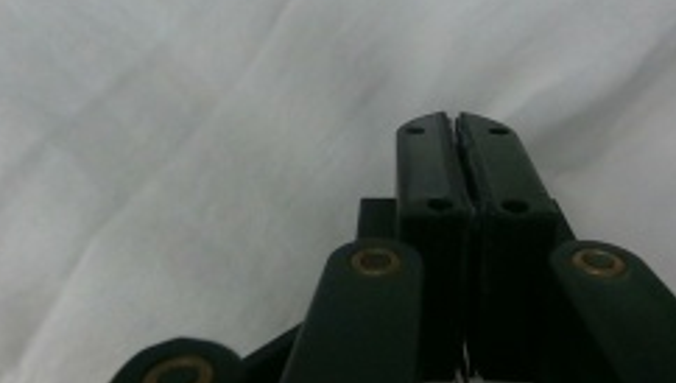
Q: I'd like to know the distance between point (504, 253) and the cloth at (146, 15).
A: approx. 13.8 cm
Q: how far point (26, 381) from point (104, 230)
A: approx. 3.8 cm
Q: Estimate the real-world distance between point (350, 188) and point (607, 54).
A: approx. 7.9 cm
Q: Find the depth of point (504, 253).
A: approx. 7.7 cm
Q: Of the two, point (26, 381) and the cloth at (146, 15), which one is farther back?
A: the cloth at (146, 15)
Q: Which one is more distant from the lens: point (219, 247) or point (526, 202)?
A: point (219, 247)
